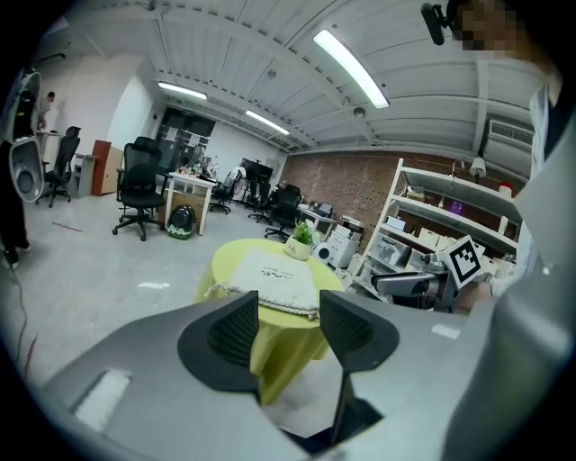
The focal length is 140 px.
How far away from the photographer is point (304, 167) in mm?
4305

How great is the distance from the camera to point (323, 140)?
3696 mm

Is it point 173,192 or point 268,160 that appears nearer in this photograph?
point 173,192

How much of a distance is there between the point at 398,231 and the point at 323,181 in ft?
8.111

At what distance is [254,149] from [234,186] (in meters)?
2.136

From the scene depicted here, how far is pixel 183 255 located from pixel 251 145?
14.322 ft

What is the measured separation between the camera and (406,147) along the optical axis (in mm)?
1868

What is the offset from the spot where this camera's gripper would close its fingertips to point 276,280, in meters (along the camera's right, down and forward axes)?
(-0.050, 0.108, 0.280)

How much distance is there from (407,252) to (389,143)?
2.234 meters

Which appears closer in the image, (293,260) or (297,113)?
(293,260)

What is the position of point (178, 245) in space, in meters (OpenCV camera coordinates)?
(-1.306, 0.219, 1.319)

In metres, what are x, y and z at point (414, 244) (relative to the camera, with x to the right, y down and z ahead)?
(1.882, 0.273, 1.647)

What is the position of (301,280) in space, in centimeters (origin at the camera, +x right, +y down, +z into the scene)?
(3.7, 17.9, 43.3)

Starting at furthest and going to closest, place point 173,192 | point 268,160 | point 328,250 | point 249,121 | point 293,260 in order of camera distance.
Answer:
point 268,160 → point 249,121 → point 328,250 → point 173,192 → point 293,260

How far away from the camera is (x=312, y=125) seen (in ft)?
10.206

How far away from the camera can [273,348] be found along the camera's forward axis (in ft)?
0.876

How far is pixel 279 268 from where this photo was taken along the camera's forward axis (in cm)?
47.2

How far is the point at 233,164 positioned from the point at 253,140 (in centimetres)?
108.1

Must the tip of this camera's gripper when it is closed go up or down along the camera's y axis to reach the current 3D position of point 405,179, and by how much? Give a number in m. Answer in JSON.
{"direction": "up", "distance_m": 0.804}

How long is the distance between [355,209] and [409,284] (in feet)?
9.153

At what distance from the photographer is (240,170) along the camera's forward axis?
305.7 centimetres

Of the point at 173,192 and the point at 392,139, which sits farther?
the point at 392,139

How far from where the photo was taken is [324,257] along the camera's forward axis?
2164mm

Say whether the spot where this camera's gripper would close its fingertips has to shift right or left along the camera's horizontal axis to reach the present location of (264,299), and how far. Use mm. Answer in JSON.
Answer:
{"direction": "left", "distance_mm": 71}

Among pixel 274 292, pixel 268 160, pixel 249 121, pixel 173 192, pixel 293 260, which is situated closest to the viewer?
pixel 274 292

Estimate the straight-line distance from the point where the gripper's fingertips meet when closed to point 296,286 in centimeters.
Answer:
30.2

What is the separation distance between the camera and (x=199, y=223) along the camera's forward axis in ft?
5.613
